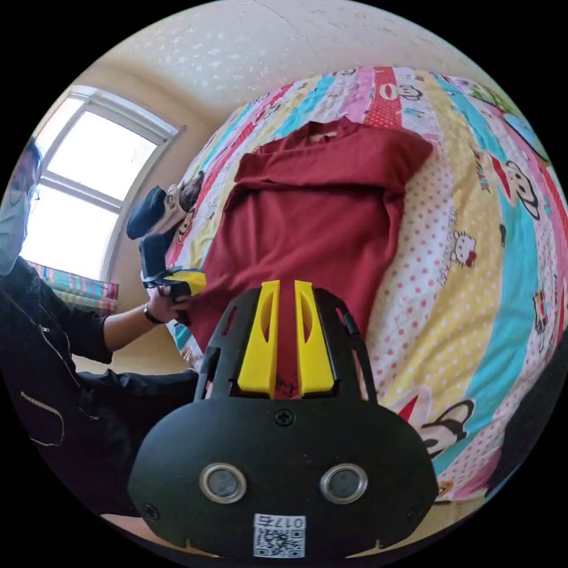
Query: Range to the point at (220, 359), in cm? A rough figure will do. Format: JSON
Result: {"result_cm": 7}
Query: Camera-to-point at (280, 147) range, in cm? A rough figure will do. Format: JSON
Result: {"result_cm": 36}
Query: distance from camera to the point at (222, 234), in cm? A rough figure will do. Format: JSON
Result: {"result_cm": 40}
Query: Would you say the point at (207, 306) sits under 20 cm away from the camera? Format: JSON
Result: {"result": false}
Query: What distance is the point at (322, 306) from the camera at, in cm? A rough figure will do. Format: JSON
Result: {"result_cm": 9}
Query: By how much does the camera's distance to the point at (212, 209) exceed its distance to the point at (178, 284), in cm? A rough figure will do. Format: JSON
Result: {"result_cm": 24}
